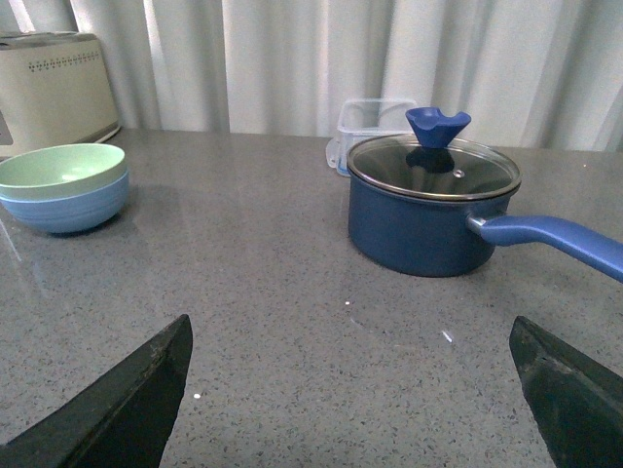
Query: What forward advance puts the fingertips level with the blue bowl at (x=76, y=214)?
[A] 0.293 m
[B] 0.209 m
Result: [A] 0.293 m
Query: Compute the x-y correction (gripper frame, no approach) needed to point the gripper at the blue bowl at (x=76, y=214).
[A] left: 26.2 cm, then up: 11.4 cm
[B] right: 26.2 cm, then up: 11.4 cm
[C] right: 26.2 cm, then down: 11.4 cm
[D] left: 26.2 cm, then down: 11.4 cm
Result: [D] left: 26.2 cm, then down: 11.4 cm
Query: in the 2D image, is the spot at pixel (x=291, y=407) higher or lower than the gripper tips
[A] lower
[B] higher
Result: [A] lower
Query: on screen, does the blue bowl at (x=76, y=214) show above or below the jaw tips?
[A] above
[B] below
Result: [A] above
